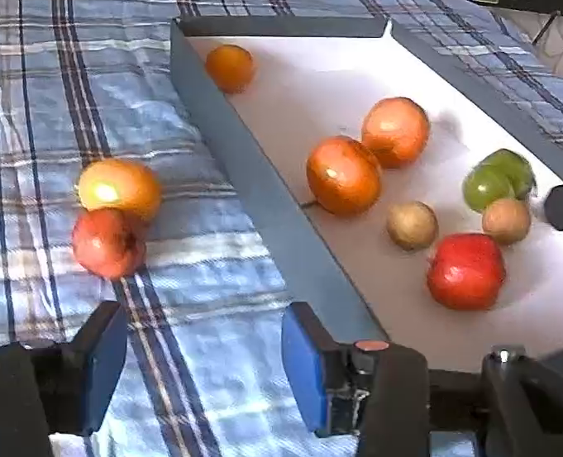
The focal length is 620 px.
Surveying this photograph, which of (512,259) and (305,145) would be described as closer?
(512,259)

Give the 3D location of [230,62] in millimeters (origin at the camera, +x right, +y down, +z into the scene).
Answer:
(-32, -106, 384)

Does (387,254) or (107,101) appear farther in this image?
(107,101)

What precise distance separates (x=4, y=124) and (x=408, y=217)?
232 millimetres

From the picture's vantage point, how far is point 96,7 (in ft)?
1.523

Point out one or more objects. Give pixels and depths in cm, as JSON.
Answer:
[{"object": "dull pomegranate", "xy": [110, 243], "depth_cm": 24.6}, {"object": "round orange", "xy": [118, 189], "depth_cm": 26.9}]

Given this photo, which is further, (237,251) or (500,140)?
(500,140)

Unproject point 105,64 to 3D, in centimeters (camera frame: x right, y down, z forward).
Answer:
(-12.1, -11.3, 40.7)

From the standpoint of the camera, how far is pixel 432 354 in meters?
0.249

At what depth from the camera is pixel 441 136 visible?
0.400 meters

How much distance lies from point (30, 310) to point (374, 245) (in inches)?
6.39

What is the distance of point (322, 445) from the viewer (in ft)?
0.683

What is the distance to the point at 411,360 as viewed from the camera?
0.335 ft

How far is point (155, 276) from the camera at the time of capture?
26.6 centimetres

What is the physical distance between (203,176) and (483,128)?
0.184m

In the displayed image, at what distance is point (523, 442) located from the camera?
0.074 metres

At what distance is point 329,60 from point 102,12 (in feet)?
0.618

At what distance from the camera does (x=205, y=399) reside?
21.4cm
